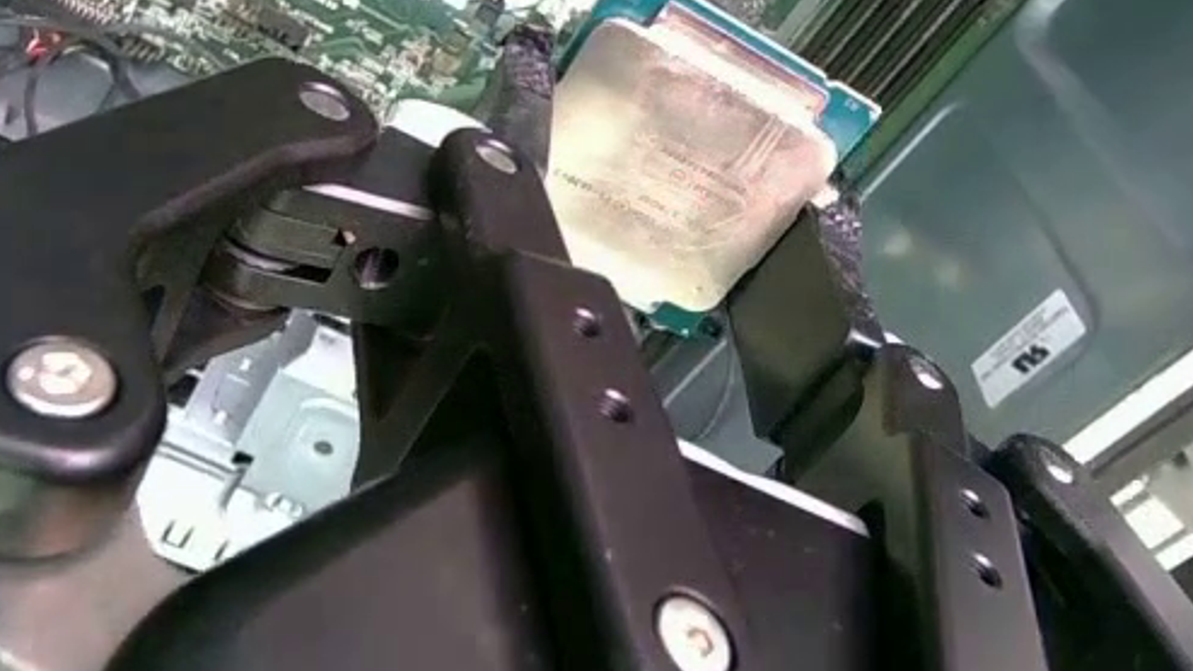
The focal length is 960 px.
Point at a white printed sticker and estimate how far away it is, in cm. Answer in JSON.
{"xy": [1051, 327], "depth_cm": 22.3}
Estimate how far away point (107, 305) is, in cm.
6.8
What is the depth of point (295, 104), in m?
0.101
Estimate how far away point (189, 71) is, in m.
0.315
